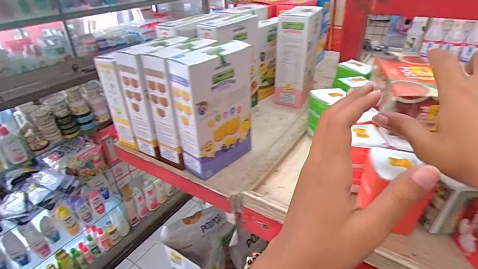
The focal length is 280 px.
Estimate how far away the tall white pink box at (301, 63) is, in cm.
54.1
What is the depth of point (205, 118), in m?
0.344
